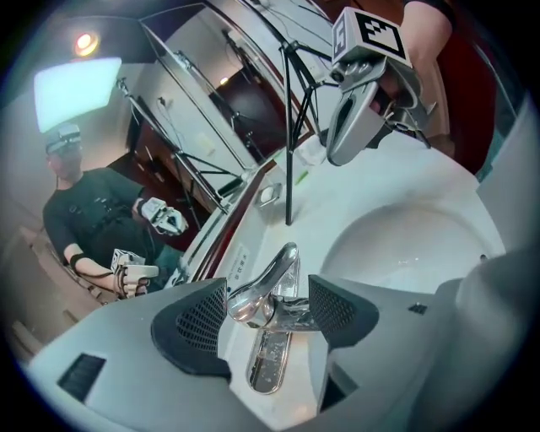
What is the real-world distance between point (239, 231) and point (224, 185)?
0.71 metres

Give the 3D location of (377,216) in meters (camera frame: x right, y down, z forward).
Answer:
(0.227, 0.005, 0.216)

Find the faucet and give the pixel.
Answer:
(272, 292)

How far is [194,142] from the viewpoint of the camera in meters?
0.73

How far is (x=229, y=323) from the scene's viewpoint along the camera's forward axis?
0.20m

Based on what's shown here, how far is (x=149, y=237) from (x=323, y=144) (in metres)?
1.01

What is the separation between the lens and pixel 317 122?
0.45m

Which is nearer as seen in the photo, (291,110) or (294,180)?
(291,110)

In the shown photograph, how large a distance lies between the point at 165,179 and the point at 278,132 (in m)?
1.45

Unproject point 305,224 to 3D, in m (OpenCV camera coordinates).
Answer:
(0.098, 0.029, 0.326)

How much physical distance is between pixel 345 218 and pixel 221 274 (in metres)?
0.29

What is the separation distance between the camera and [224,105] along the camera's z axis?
57.1 cm

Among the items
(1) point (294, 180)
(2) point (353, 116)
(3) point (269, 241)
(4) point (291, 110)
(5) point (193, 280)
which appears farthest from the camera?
(1) point (294, 180)

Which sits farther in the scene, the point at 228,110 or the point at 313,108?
the point at 228,110

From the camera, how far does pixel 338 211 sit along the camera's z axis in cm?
29.0

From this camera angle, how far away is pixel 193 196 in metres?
0.68

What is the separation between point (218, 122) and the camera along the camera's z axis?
659mm

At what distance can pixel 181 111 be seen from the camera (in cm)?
61.1
